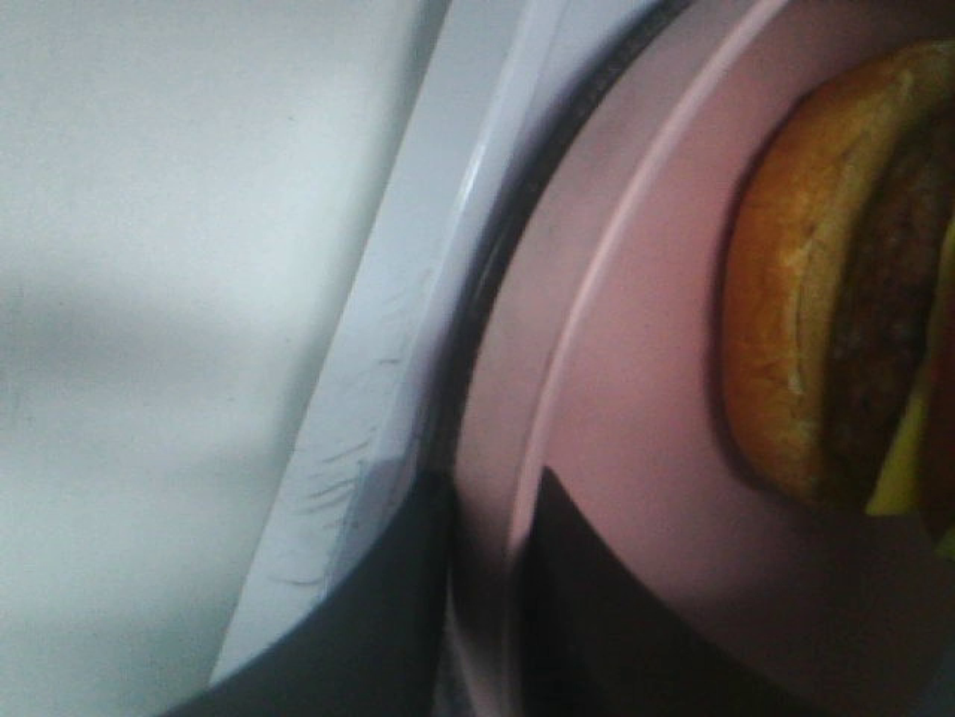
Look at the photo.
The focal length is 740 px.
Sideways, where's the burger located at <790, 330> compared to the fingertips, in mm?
61mm right

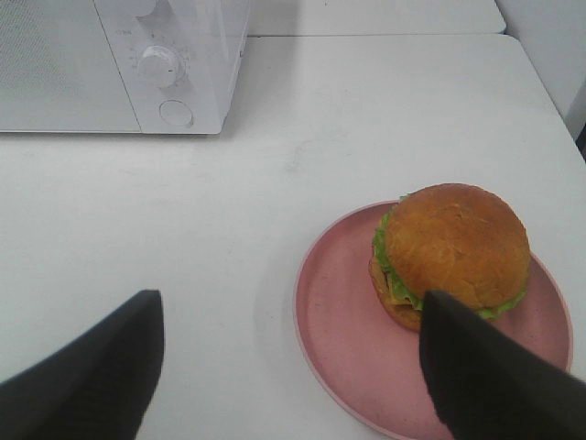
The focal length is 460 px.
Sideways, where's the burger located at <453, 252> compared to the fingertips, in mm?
110mm right

